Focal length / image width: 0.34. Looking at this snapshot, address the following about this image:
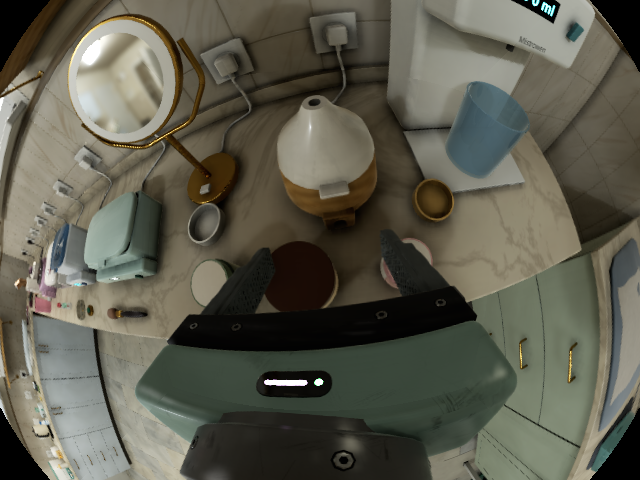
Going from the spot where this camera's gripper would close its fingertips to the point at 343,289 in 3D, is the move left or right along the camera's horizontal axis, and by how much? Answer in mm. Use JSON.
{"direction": "right", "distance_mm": 26}

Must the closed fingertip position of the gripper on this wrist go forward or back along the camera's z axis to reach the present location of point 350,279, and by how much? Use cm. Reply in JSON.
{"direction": "forward", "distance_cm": 9.1}

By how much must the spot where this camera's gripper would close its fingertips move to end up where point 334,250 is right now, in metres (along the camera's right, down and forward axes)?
(0.015, 0.004, 0.105)

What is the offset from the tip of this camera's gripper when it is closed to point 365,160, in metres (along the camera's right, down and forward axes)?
(0.043, -0.093, 0.028)

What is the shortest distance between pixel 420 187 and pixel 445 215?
54 millimetres

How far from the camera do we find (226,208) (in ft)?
1.113

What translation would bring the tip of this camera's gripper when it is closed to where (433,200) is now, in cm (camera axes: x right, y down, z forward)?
(15.8, -6.7, 9.5)

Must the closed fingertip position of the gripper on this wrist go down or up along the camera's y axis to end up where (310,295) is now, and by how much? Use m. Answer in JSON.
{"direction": "down", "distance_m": 0.046}

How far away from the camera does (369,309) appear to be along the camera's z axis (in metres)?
0.069

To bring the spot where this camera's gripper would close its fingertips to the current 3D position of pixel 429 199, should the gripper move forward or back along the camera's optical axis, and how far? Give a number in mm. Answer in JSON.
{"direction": "forward", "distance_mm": 96}

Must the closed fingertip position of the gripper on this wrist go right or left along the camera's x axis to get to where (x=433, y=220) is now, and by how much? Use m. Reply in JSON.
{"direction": "right", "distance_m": 0.148}

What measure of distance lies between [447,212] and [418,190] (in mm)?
53

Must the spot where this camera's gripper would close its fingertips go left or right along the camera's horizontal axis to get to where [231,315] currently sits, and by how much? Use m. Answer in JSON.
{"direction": "left", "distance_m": 0.040}

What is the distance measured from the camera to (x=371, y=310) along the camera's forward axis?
6.8 centimetres

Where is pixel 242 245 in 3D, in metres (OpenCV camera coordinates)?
(-0.117, 0.008, 0.315)

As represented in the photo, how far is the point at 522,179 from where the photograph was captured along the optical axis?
0.863ft

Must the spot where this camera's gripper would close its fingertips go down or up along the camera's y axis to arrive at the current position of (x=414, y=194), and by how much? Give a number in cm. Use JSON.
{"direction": "up", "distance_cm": 7.2}

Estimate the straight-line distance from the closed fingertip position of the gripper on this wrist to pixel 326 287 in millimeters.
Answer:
48

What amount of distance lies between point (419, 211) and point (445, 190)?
5.8 cm

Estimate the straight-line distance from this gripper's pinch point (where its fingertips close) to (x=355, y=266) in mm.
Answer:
106
